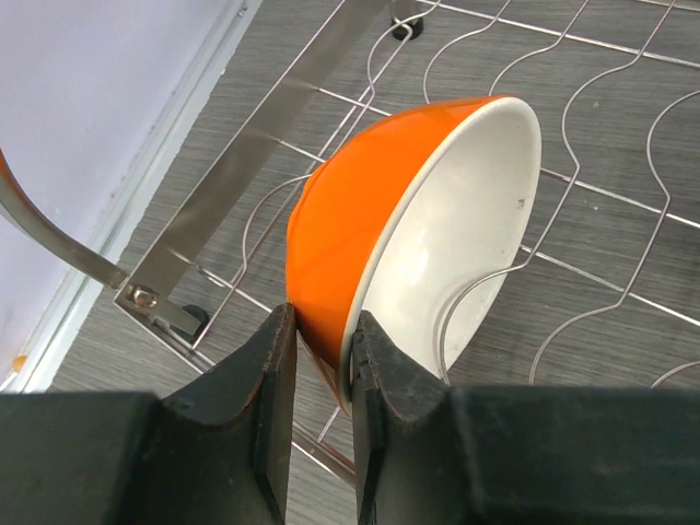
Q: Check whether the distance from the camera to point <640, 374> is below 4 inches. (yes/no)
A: No.
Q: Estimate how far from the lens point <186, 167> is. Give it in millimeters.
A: 336
